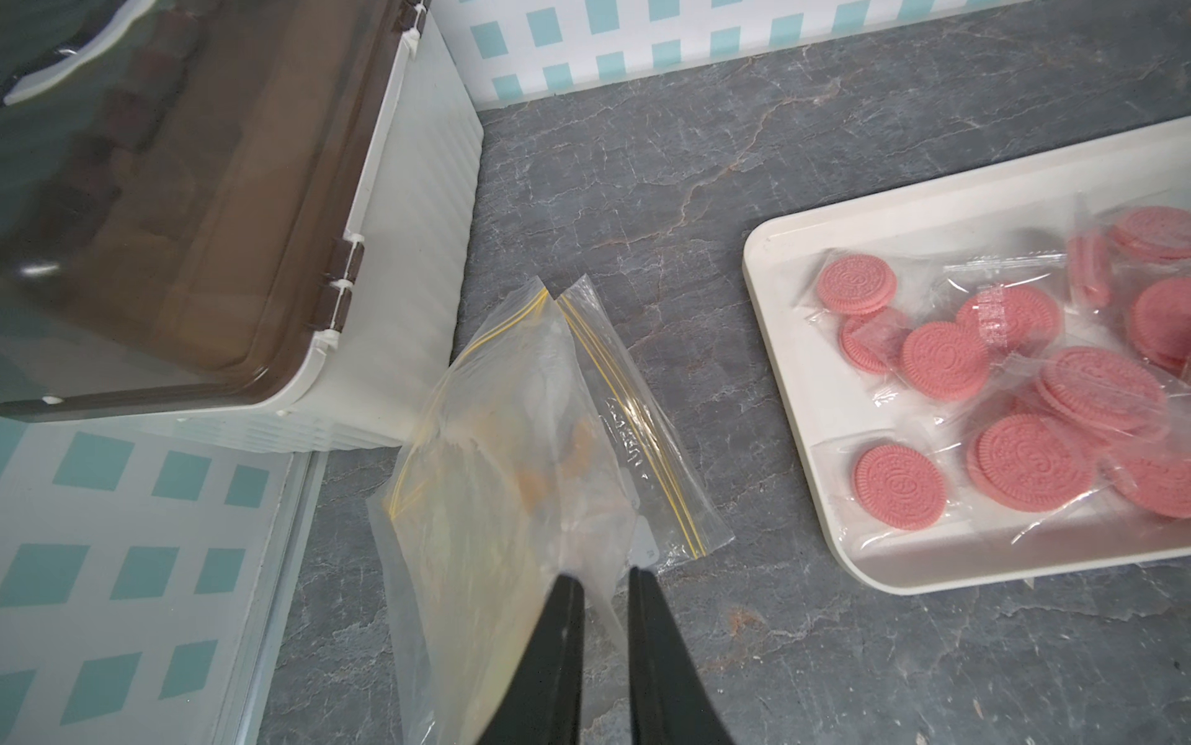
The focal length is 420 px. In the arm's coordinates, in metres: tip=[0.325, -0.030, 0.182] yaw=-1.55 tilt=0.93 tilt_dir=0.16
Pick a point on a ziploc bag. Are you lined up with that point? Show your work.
Ziploc bag: pixel (676, 508)
Spot straight below the gripper: (653, 583)
Offset right in the picture: about 0.017 m
Offset up in the picture: about 0.039 m
Picture right, in the arm's axes = (cos(yaw), sin(yaw)) = (cos(-1.55), sin(-1.55)) = (0.021, -1.000)
Picture up, in the arm's axes = (-sin(yaw), cos(yaw)) = (1.000, 0.021)
Move = offset right * picture right + offset up * picture up = 0.017 * (0.021, -1.000) + 0.039 * (1.000, 0.021) = (0.039, -0.016) m
New position = tip + move = (0.325, -0.030) + (0.039, -0.016) = (0.364, -0.046) m
Distance to move = sqrt(0.039^2 + (-0.016)^2) = 0.042 m
Lined up (within 0.02 m)? 0.042 >= 0.02, so no
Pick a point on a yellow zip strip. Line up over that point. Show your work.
Yellow zip strip: pixel (664, 472)
Spot straight below the gripper: (653, 583)
Offset right in the picture: about 0.010 m
Offset up in the picture: about 0.060 m
Picture right, in the arm's axes = (cos(yaw), sin(yaw)) = (cos(-1.55), sin(-1.55)) = (0.021, -1.000)
Picture up, in the arm's axes = (-sin(yaw), cos(yaw)) = (1.000, 0.021)
Move = offset right * picture right + offset up * picture up = 0.010 * (0.021, -1.000) + 0.060 * (1.000, 0.021) = (0.060, -0.009) m
New position = tip + move = (0.325, -0.030) + (0.060, -0.009) = (0.385, -0.039) m
Distance to move = sqrt(0.060^2 + (-0.009)^2) = 0.061 m
Lined up before the move (within 0.02 m)? 0.061 >= 0.02, so no
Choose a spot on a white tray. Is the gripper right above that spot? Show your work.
White tray: pixel (965, 210)
Spot straight below the gripper: (653, 583)
Offset right in the picture: about 0.231 m
Offset up in the picture: about 0.219 m
Picture right, in the arm's axes = (cos(yaw), sin(yaw)) = (cos(-1.55), sin(-1.55)) = (0.021, -1.000)
Picture up, in the arm's axes = (-sin(yaw), cos(yaw)) = (1.000, 0.021)
Move = offset right * picture right + offset up * picture up = 0.231 * (0.021, -1.000) + 0.219 * (1.000, 0.021) = (0.224, -0.226) m
New position = tip + move = (0.325, -0.030) + (0.224, -0.226) = (0.549, -0.256) m
Distance to move = sqrt(0.224^2 + (-0.226)^2) = 0.318 m
Lined up (within 0.02 m)? 0.318 >= 0.02, so no
